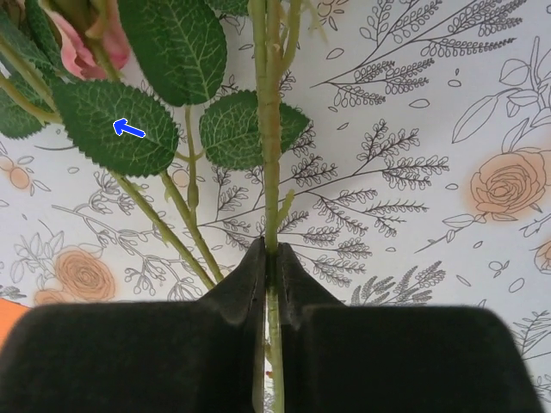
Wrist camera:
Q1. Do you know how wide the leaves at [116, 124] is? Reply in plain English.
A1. It measures about 2.6 cm.

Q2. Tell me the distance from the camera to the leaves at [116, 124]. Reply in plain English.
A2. Maybe 10.8 cm.

